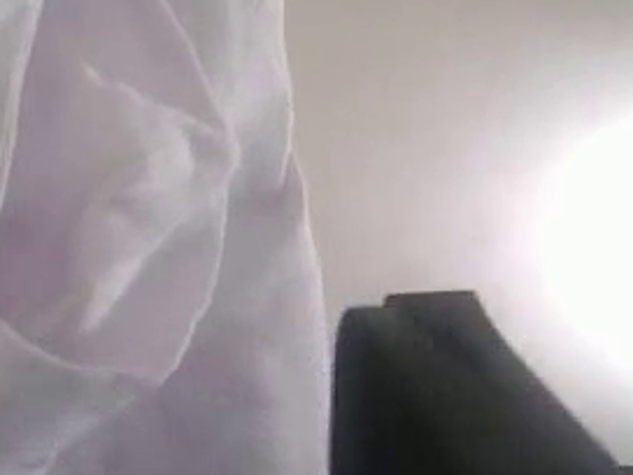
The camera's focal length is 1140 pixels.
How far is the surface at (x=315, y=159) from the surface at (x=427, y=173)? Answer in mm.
approx. 70 millimetres
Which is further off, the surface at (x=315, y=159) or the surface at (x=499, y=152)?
the surface at (x=499, y=152)
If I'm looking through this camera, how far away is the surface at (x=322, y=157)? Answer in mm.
approx. 418 millimetres
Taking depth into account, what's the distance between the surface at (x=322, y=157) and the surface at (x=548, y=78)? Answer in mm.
approx. 174 millimetres
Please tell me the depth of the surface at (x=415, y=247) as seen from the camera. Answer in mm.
approx. 460 millimetres
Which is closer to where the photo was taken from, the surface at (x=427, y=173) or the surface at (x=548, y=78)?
the surface at (x=427, y=173)
